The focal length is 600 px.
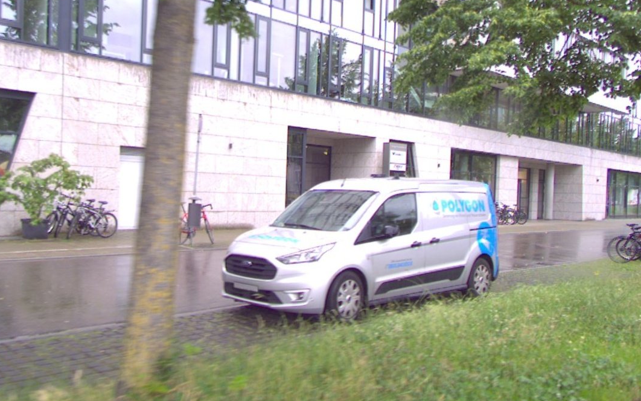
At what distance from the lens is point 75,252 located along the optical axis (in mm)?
12429

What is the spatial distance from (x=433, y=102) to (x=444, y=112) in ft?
4.68

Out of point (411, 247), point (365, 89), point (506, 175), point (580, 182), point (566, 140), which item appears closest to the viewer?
point (411, 247)

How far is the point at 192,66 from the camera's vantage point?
3.24m

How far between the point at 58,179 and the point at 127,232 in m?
3.60

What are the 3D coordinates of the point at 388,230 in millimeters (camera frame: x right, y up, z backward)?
(814, -363, -7603)

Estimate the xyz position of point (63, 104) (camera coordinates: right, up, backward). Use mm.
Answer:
(-6990, 2516, -15548)

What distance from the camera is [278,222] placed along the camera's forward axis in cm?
831

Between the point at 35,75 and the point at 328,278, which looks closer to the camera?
the point at 328,278

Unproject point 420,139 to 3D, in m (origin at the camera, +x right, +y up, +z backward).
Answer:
(4.44, 2.66, -28.09)

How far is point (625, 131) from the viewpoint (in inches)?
1903

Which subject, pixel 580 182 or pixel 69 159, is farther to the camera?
pixel 580 182

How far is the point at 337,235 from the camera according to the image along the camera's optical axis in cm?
713

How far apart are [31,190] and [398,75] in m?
8.78

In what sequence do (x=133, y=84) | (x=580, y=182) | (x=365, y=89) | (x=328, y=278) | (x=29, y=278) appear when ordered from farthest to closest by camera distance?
(x=580, y=182) > (x=365, y=89) > (x=133, y=84) > (x=29, y=278) > (x=328, y=278)

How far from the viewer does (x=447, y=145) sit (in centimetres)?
2972

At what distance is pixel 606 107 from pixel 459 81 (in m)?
34.4

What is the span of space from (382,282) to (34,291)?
386 inches

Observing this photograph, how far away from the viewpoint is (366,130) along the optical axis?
82.6 feet

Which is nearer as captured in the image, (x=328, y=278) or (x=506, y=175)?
(x=328, y=278)

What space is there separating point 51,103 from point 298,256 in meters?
11.3

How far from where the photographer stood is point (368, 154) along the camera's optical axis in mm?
26049

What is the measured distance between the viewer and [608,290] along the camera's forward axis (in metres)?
8.03
